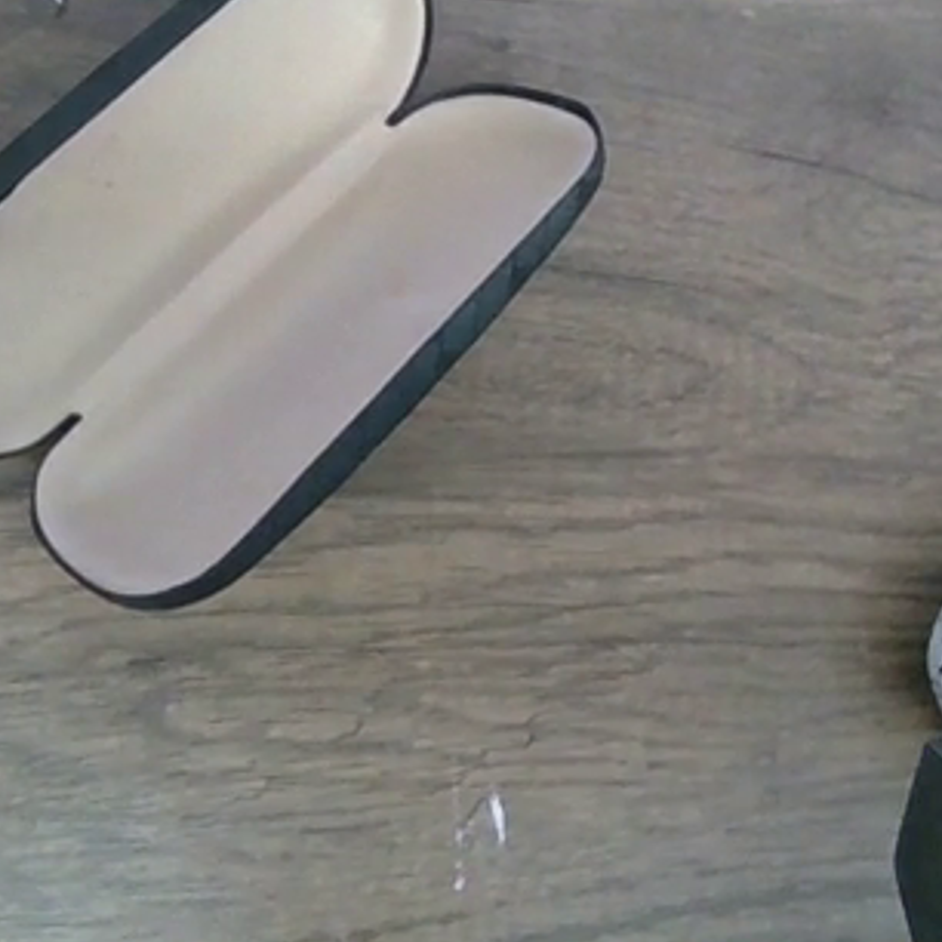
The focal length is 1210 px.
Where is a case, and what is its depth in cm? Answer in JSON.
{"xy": [226, 263], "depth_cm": 29.6}
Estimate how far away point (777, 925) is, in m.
0.31
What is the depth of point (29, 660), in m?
0.27
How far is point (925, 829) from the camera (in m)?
0.09
